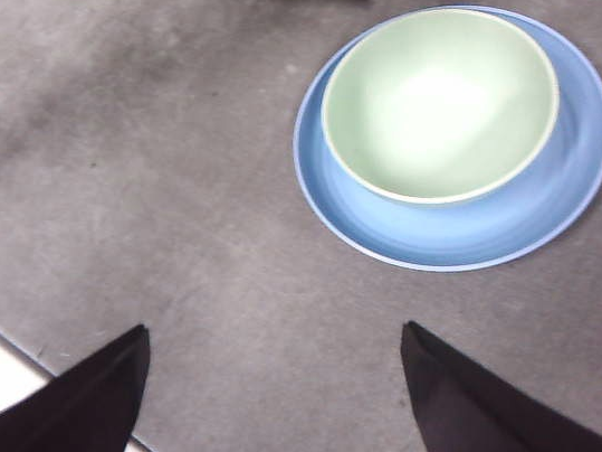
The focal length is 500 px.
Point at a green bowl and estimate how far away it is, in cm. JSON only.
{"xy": [440, 105], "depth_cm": 37.2}
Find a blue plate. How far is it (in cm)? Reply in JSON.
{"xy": [490, 231], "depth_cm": 32.4}
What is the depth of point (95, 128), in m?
0.455
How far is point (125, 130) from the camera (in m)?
0.444
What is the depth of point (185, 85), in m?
0.445
